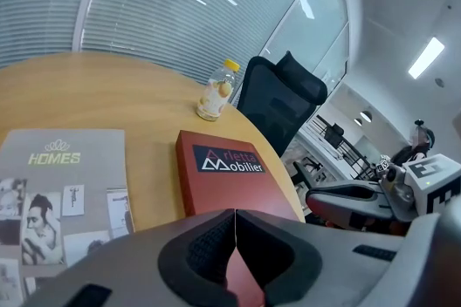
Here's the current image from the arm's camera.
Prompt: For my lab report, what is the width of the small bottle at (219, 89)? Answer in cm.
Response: 6.3

